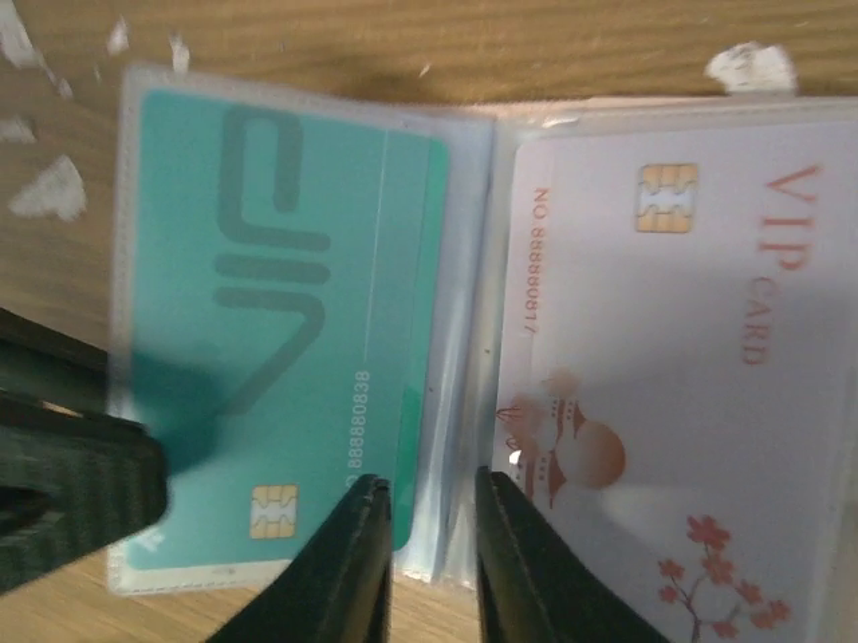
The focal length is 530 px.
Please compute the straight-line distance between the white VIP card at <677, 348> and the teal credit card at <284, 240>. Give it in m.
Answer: 0.071 m
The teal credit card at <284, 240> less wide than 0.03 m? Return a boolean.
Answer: False
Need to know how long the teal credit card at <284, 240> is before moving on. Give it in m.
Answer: 0.086 m
